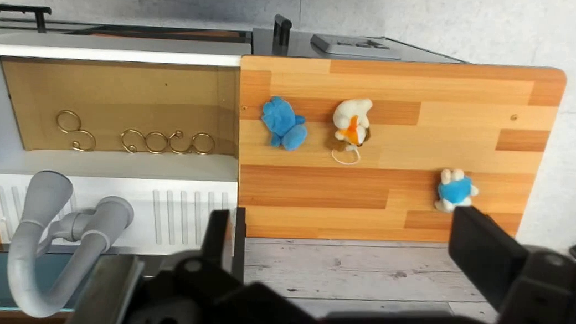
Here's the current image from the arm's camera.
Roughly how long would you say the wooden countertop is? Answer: 0.416 m
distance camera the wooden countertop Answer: 0.523 m
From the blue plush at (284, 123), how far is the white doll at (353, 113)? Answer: 0.088 m
